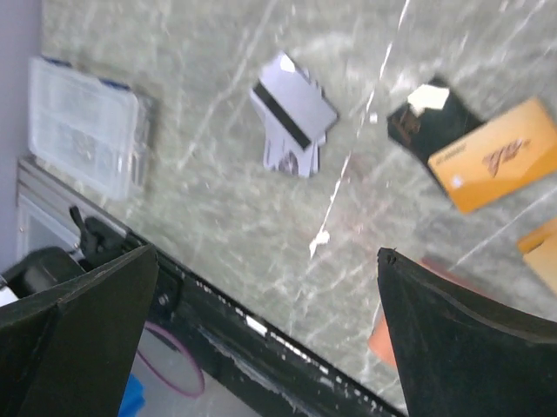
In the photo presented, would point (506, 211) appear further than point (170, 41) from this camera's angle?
No

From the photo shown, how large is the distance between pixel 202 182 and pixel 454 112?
28.0 centimetres

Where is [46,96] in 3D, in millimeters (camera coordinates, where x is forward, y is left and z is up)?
(507, 315, 152)

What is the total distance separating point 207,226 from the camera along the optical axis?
46.0cm

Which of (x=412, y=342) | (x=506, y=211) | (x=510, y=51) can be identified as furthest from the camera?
(x=506, y=211)

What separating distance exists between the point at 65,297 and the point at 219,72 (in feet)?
1.171

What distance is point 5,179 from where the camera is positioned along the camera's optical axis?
2.099 ft

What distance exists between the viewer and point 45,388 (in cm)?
8.0

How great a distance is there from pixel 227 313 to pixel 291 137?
9.26 inches

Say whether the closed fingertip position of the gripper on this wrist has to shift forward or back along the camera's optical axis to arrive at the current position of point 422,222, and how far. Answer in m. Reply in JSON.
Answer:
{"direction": "forward", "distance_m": 0.182}

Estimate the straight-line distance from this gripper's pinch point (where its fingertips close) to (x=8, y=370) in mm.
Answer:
92

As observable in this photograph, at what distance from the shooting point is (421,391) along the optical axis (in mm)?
102

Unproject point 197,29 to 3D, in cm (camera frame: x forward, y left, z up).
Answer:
(40.9, 8.8, 19.5)

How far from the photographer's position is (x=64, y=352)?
0.087 metres

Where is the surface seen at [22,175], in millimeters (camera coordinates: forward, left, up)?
(647, 444, 56)

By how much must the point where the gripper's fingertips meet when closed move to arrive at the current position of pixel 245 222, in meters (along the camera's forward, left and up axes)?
(0.279, 0.031, 0.002)

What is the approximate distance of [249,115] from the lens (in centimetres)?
39.8

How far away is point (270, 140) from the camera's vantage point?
1.269ft

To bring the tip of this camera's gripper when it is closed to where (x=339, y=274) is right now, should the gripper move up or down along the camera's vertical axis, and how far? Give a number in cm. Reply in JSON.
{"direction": "down", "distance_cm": 4.9}

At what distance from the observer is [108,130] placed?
45.7 centimetres

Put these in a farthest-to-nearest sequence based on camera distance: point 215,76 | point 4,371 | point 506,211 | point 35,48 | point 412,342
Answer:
point 35,48 > point 215,76 > point 506,211 > point 412,342 > point 4,371

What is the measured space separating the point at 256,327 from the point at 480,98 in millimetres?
334

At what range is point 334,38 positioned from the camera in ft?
1.108

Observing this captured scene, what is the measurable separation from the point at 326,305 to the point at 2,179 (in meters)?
0.593

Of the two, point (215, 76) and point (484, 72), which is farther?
point (215, 76)

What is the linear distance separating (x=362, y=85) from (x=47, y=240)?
0.594 meters

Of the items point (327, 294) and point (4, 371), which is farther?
point (327, 294)
